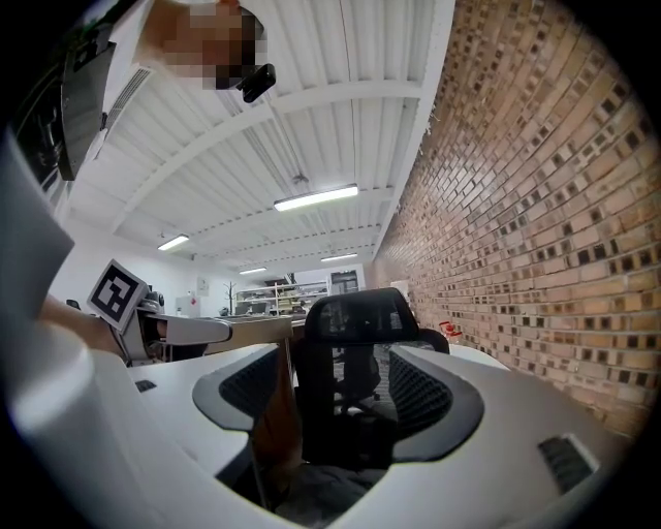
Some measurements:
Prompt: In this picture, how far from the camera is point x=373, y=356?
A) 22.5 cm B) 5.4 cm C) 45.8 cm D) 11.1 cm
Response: C)

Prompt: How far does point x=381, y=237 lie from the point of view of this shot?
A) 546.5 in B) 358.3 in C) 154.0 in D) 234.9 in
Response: C)

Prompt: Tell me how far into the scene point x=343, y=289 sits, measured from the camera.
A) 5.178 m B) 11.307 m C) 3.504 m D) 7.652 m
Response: A)

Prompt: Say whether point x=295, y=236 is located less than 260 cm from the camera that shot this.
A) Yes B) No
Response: B)

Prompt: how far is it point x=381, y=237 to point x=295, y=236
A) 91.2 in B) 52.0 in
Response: A)

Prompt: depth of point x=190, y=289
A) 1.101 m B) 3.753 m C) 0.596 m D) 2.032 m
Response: B)

